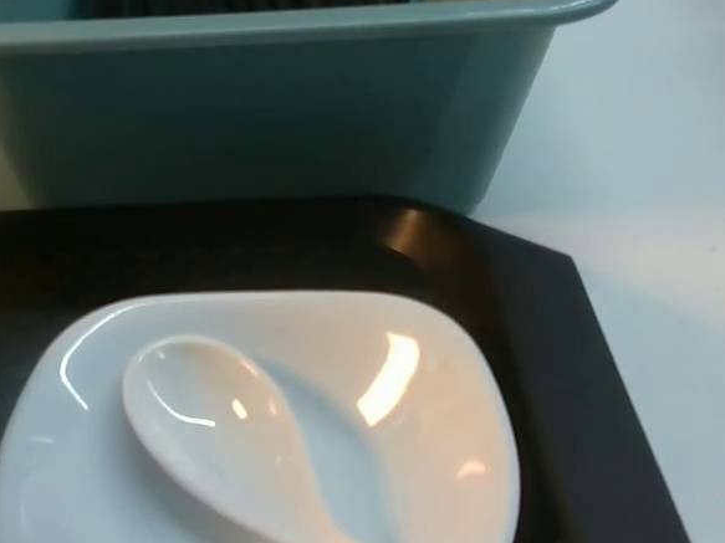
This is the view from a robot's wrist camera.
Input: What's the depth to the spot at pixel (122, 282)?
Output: 37.6 cm
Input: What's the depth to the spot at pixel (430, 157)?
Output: 40.0 cm
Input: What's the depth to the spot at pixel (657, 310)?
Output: 38.1 cm
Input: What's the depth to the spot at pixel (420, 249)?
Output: 38.8 cm
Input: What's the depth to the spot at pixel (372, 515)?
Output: 28.3 cm
